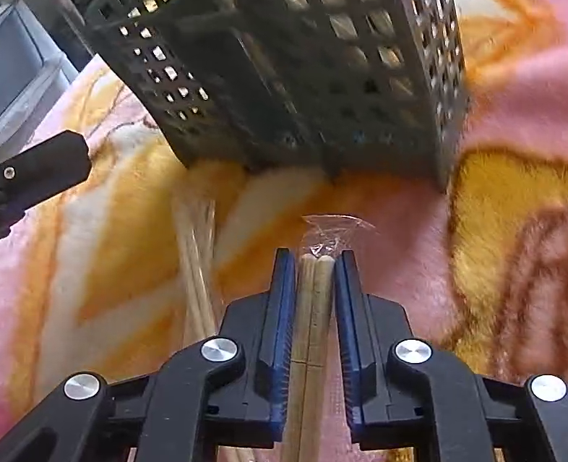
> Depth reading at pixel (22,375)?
24.1 cm
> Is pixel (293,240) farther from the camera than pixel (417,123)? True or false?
true
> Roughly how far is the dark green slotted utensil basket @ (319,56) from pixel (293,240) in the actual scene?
8.8 cm
